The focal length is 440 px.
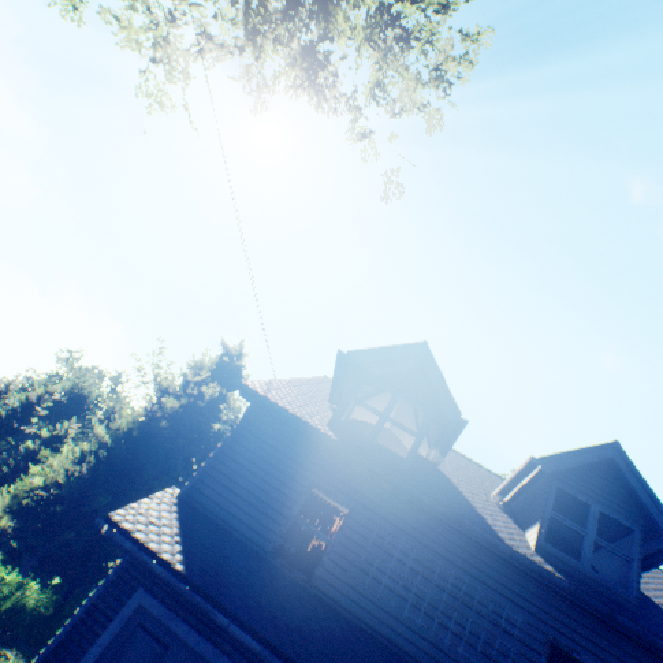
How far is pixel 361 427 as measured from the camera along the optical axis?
16641 millimetres

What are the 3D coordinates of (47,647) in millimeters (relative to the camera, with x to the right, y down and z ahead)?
(-4284, 4775, 7475)

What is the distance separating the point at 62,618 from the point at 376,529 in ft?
83.4

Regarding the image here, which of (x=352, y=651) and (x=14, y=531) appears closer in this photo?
(x=352, y=651)

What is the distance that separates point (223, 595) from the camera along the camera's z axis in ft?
23.4

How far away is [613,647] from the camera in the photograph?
803 centimetres

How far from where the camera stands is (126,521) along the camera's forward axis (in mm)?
7643

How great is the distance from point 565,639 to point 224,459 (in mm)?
7144

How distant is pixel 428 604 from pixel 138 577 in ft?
16.8

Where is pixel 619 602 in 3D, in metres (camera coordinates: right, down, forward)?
(5.67, 5.25, 8.65)

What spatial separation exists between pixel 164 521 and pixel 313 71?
8.98 metres

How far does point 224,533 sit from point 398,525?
3328mm

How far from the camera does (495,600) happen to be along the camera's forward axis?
8346mm

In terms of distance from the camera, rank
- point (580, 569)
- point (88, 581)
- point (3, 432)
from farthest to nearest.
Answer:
point (3, 432) > point (88, 581) > point (580, 569)

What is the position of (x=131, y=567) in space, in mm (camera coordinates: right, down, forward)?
(-3418, 4076, 8296)

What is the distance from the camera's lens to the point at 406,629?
800cm

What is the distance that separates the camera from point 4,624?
2160cm

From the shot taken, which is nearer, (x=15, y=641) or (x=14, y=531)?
(x=15, y=641)

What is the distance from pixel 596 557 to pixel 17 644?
25640 millimetres

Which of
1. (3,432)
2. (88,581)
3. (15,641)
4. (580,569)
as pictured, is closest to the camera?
(580,569)

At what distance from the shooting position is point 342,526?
8.92 meters

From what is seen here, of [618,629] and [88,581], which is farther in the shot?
[88,581]

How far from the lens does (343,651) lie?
7239 mm
